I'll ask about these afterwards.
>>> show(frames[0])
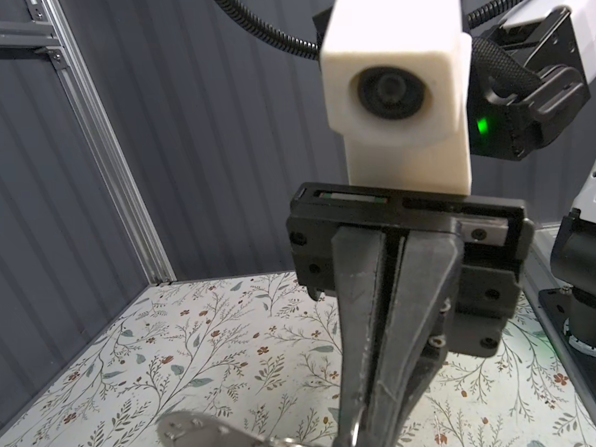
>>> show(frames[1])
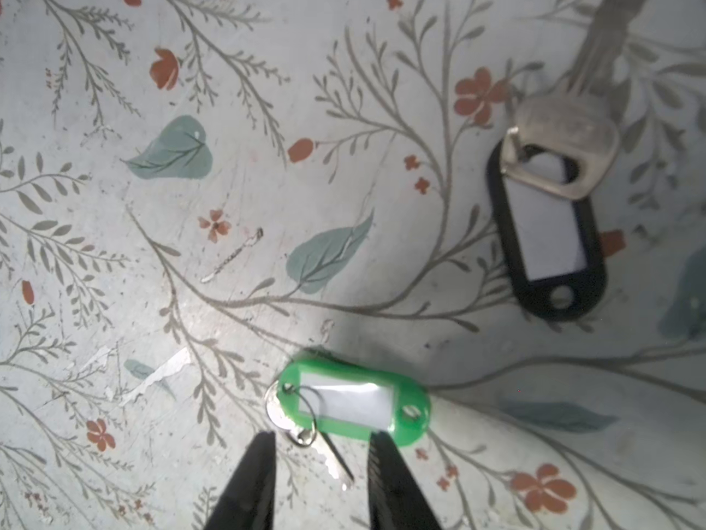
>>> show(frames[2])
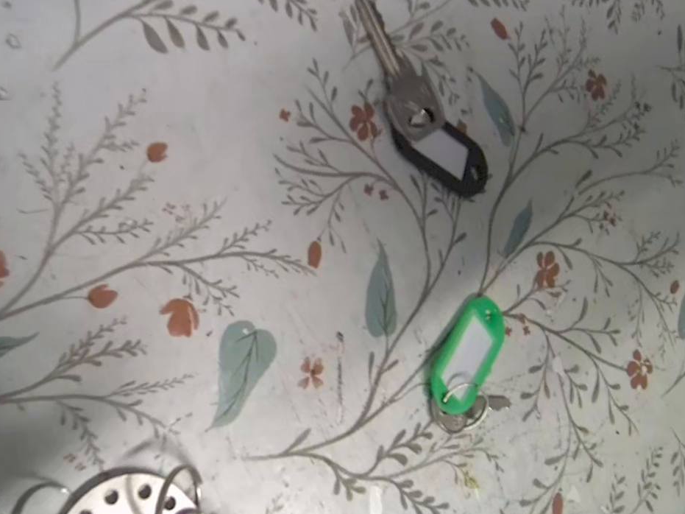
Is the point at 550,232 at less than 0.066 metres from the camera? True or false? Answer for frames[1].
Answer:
false
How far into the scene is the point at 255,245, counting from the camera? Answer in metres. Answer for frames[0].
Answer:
0.803
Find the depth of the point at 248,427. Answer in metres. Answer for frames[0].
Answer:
0.419
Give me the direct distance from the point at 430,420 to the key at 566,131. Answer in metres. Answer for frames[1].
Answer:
0.085
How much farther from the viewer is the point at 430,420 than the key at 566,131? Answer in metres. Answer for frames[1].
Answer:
0.024
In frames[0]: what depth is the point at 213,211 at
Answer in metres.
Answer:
0.796
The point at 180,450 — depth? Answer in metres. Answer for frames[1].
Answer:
0.141
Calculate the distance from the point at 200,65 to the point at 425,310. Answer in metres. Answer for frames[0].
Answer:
0.669
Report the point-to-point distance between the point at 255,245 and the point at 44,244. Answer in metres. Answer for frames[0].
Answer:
0.352
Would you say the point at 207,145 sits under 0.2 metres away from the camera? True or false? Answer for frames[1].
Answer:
true
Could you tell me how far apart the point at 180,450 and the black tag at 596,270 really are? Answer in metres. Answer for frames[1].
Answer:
0.150
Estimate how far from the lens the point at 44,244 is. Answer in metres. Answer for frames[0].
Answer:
0.659
